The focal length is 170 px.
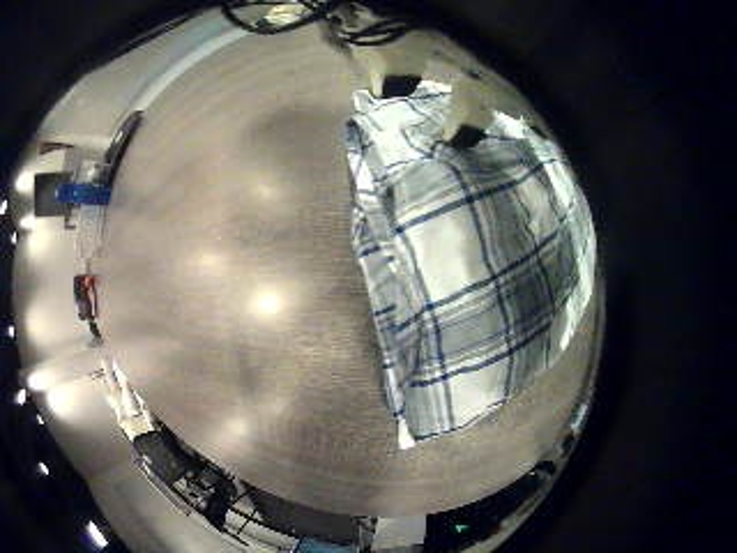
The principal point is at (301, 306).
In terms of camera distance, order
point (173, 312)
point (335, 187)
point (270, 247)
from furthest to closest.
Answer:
point (173, 312), point (270, 247), point (335, 187)

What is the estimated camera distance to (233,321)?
0.128 m

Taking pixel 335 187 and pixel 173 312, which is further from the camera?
pixel 173 312

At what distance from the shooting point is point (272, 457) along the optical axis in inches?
5.47

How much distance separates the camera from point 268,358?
120mm

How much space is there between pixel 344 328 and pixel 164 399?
30.8 centimetres

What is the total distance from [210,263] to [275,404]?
0.411ft

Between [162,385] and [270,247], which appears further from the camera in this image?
[162,385]

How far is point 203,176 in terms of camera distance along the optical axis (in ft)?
0.407

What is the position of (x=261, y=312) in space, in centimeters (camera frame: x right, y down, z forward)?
(-2.7, 0.4, 11.7)

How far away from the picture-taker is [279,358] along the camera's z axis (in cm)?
11.7

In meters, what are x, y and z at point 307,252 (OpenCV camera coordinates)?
(0.004, -0.032, 0.100)

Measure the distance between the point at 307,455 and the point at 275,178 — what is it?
0.729 feet

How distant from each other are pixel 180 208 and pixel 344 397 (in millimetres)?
224

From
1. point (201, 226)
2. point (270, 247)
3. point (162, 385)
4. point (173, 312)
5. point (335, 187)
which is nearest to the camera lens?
point (335, 187)

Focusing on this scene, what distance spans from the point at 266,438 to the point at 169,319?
0.535 feet

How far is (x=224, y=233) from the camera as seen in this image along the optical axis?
121mm

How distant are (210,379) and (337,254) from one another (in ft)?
0.522

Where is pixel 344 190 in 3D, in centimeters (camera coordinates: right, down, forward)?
(2.6, -6.8, 8.7)

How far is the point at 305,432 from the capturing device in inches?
4.69

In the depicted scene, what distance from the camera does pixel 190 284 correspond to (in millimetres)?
143

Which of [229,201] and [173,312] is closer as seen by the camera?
[229,201]

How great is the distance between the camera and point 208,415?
0.545 ft
